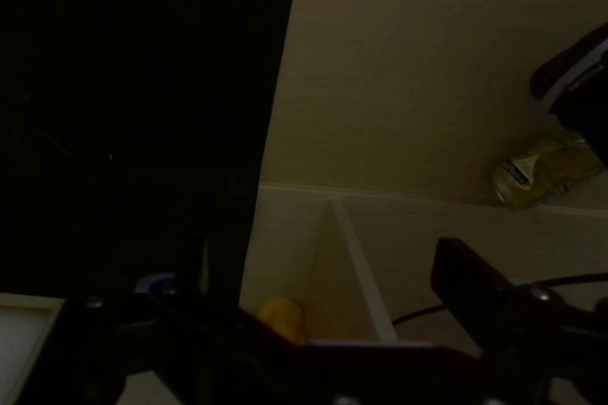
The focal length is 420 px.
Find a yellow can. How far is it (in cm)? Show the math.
Location: (536, 173)
Edge pixels: (533, 144), (554, 191)
Size in the image = sqrt((554 - 533)^2 + (191 - 144)^2) = 51 px
Physical size ≈ 6.2 cm
Depth = focal length * physical size / size in the image = 420 * 6.2 / 51 = 51.1 cm
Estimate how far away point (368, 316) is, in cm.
39.8
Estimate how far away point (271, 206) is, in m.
0.579
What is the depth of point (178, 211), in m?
0.580
